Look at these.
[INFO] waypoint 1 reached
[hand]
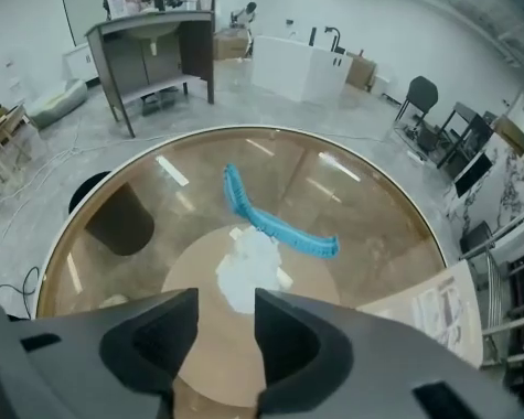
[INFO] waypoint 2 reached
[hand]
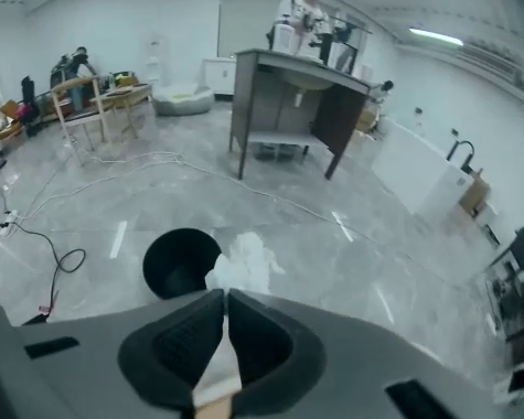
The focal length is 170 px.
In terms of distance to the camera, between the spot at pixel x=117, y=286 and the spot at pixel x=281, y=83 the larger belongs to the spot at pixel x=281, y=83.
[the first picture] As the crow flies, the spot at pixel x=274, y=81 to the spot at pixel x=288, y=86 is 0.18 meters.
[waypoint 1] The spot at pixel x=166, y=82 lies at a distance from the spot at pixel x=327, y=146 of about 1.41 meters.
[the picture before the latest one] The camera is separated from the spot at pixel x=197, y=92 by 1.37 meters.
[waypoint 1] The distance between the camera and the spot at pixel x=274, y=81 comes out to 1.51 meters.
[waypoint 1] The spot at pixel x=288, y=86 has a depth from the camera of 1.48 meters.
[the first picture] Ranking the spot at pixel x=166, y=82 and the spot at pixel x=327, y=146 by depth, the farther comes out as the spot at pixel x=166, y=82.
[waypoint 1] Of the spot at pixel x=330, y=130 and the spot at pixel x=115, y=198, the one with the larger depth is the spot at pixel x=330, y=130.
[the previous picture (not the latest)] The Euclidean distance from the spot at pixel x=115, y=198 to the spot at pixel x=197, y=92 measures 1.72 meters.
